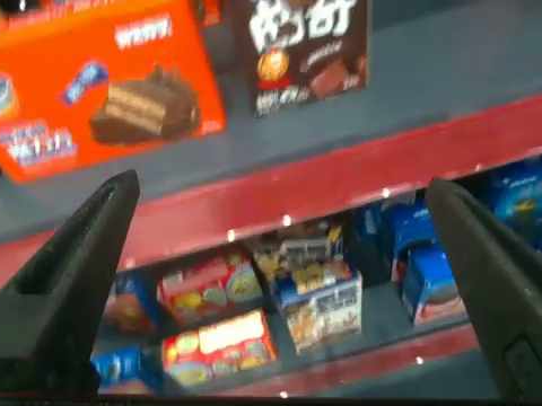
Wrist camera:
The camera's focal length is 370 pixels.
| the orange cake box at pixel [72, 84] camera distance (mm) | 233 |
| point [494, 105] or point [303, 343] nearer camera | point [494, 105] |
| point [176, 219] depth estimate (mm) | 252 |
